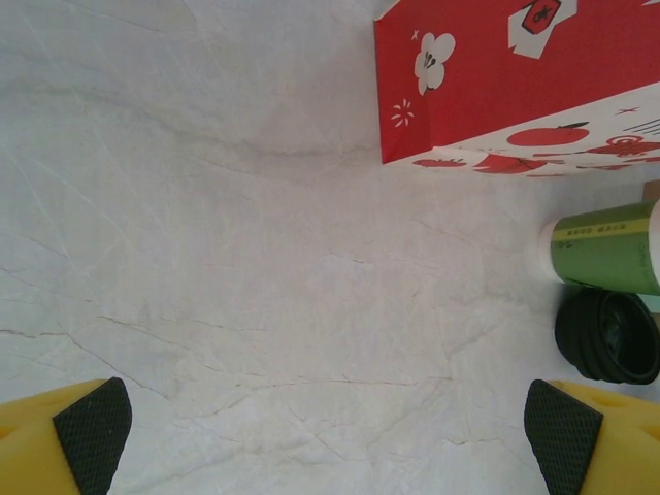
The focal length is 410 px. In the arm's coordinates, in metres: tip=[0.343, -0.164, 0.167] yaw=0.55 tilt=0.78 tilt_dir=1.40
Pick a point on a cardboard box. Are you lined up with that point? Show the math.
Cardboard box: pixel (541, 88)
Spot straight below the gripper: (175, 339)
Offset right in the picture ~ 0.132 m
Offset up in the picture ~ 0.120 m
Picture right, in the arm's axes = (cos(yaw), sin(yaw)) = (cos(0.55), sin(0.55)) = (0.853, 0.523)
Picture up, in the arm's axes = (-sin(yaw), cos(yaw)) = (-0.523, 0.853)
Move = offset right * picture right + offset up * picture up = 0.132 * (0.853, 0.523) + 0.120 * (-0.523, 0.853) = (0.050, 0.171) m
New position = tip + move = (0.343, -0.164) + (0.050, 0.171) = (0.393, 0.007) m
Length of the move = sqrt(0.050**2 + 0.171**2) = 0.178 m
Lined up (within 0.02 m)? 0.178 >= 0.02, so no
